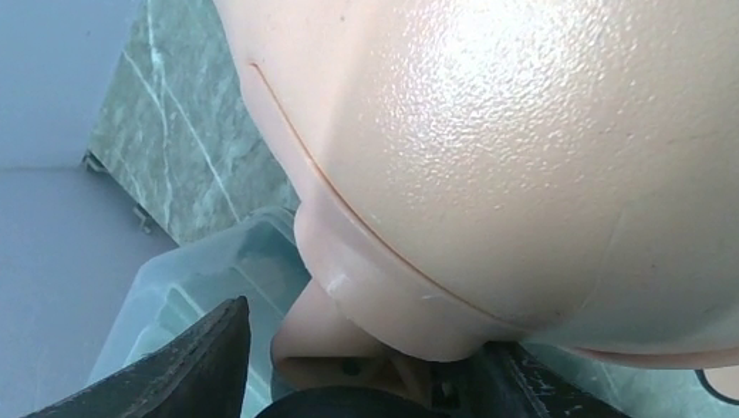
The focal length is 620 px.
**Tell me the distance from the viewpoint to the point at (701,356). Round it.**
Depth: 12 cm.

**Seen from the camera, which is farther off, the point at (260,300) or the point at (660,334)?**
The point at (260,300), by depth.

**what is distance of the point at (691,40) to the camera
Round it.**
It's 8 cm away.

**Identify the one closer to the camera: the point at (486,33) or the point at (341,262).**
It looks like the point at (486,33) is nearer.

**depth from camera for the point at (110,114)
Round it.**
Depth: 63 cm.

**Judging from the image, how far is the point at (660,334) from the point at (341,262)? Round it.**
Roughly 6 cm.

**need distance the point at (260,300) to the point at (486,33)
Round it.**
I'd say 27 cm.

